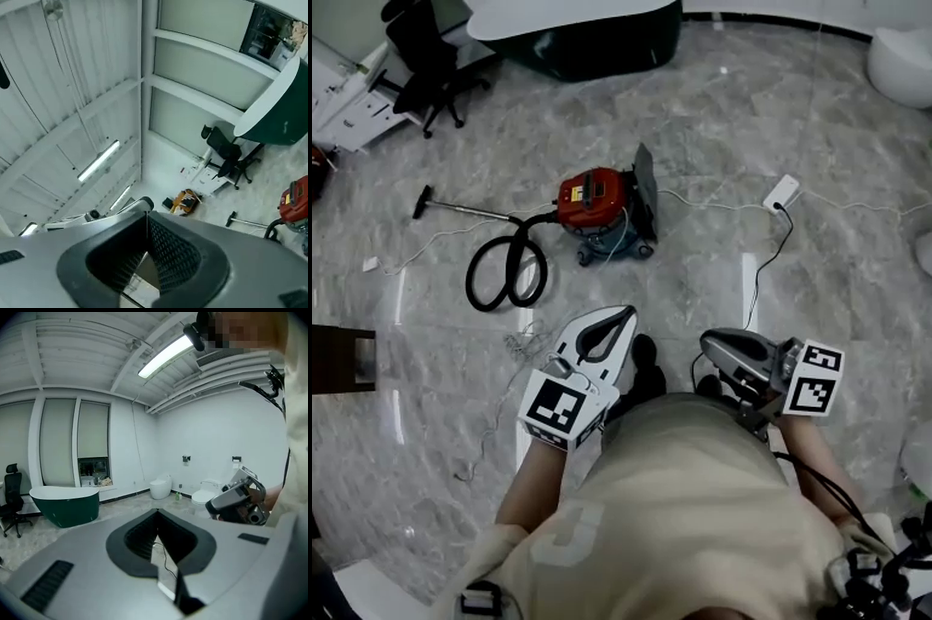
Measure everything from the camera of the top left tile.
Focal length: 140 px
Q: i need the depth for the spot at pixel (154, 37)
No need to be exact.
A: 204 centimeters
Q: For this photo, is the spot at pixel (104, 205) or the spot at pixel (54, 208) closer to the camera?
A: The spot at pixel (54, 208)
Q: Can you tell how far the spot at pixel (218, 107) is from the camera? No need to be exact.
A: 229 centimeters
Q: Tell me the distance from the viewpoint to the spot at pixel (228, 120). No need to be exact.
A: 234 centimeters
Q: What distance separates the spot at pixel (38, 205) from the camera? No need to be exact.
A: 225 centimeters
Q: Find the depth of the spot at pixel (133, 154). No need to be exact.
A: 494 centimeters
